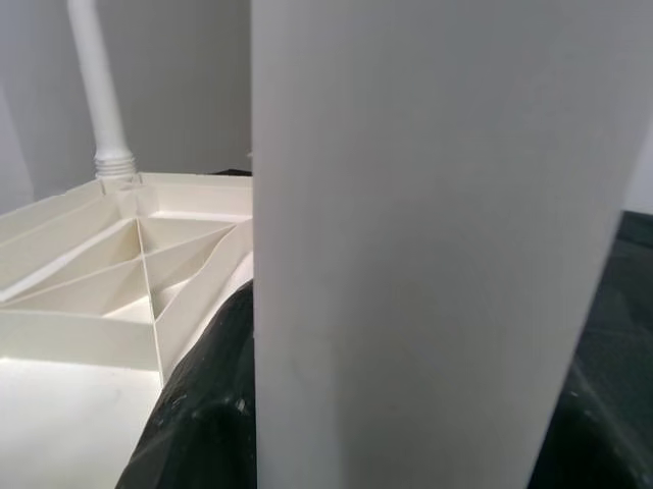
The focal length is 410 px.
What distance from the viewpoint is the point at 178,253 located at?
34.8 cm

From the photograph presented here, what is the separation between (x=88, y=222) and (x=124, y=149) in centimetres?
10.5

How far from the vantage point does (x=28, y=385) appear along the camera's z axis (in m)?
0.22

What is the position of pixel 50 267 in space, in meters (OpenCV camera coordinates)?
(-0.237, 0.024, 0.346)

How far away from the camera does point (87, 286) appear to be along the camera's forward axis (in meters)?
0.30

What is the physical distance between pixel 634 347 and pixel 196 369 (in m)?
0.31

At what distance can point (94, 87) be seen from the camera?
45.1 cm

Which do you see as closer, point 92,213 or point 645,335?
point 645,335

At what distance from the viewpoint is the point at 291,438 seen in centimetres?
6.0

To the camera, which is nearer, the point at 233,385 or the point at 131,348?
the point at 233,385

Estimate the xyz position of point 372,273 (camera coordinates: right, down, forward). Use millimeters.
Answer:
(6, 5, 56)

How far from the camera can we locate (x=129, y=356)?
0.766 ft

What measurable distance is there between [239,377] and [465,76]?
0.163 feet

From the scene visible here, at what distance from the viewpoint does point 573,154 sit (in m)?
0.05

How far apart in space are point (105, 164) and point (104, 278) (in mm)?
216

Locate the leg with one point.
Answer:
(430, 235)

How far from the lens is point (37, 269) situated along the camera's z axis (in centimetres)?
33.6

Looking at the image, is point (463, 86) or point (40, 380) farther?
point (40, 380)
